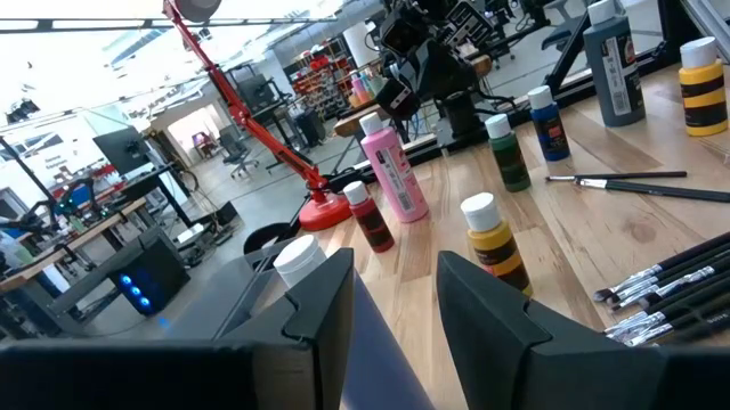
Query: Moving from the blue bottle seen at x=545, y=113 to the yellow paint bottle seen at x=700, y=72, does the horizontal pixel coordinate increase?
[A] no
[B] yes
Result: B
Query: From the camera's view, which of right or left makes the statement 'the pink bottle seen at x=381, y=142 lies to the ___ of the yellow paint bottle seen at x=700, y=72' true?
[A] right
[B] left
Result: B
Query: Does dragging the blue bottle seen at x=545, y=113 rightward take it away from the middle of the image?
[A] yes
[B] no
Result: A
